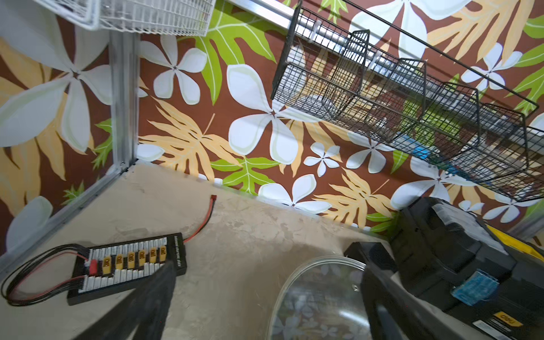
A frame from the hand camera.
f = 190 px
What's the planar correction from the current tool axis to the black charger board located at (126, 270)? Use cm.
21.0 cm left, 16.5 cm down

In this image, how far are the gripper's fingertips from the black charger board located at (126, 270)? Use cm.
29.4 cm

